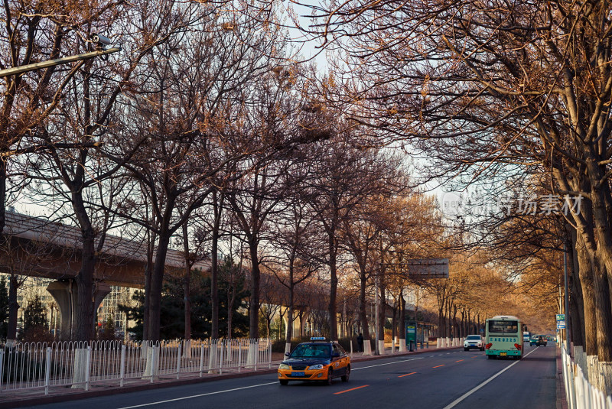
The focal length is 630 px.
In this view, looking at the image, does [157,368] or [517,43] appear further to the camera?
[157,368]

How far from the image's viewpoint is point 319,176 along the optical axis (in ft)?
72.9

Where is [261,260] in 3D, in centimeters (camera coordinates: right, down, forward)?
(-263, 328, 3712)

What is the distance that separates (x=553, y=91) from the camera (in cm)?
1223

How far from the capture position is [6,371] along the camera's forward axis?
55.0ft

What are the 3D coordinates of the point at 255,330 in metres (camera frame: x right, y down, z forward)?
(-2.47, 6.21, 31.14)

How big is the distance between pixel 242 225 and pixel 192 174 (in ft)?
30.1

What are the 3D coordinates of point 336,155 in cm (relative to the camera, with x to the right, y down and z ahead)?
(118, -191, 2467)

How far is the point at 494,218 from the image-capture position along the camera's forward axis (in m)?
19.5

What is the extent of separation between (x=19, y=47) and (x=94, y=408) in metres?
8.44

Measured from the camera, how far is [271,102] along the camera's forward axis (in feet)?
68.8

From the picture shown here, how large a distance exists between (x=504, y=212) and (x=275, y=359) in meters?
22.9

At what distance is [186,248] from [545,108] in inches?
993

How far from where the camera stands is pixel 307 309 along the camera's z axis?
79.7 m

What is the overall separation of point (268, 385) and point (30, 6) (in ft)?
45.3

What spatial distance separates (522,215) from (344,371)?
881 centimetres

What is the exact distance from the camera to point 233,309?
162 ft

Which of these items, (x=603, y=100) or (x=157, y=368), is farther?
(x=157, y=368)

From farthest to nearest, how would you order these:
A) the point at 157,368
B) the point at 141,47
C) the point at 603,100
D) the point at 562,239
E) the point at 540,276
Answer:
the point at 540,276 > the point at 562,239 > the point at 157,368 > the point at 141,47 > the point at 603,100

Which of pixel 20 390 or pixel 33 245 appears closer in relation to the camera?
pixel 20 390

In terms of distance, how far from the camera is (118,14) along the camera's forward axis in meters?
14.9

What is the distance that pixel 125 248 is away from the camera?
144ft

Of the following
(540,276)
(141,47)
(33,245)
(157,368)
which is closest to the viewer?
(141,47)
